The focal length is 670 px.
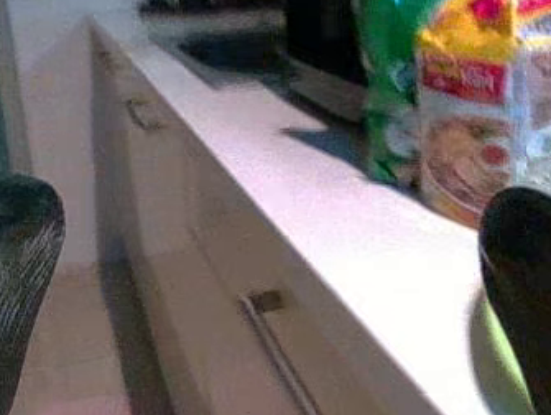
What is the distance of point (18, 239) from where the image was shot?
8.1cm

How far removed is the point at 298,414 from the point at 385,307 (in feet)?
0.547

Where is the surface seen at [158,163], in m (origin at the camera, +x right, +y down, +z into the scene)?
(-0.158, -0.059, 0.898)

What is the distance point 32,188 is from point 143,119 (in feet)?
2.905

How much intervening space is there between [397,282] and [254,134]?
0.958ft

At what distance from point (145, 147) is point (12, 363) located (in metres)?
0.933

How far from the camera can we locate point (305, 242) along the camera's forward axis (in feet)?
1.326

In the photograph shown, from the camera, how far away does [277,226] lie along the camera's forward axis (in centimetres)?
42.7

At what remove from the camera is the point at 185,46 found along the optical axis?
1020mm

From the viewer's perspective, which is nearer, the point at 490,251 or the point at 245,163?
the point at 490,251

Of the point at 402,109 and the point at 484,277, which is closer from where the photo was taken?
the point at 484,277

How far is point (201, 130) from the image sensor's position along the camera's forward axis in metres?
0.631

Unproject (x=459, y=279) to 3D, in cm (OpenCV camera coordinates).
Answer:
(9.4, 3.6, 35.9)

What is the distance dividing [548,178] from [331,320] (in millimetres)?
145

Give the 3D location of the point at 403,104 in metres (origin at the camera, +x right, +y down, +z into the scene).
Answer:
(0.084, -0.068, 0.449)

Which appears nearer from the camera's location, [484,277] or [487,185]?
[484,277]

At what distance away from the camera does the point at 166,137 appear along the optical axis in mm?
800

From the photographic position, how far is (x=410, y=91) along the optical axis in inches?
17.40

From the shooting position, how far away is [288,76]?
0.759 meters

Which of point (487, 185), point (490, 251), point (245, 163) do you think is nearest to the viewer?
point (490, 251)

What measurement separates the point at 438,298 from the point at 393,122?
0.521 ft

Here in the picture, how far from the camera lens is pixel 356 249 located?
393mm

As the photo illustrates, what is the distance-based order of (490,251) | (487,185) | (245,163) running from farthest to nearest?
(245,163)
(487,185)
(490,251)
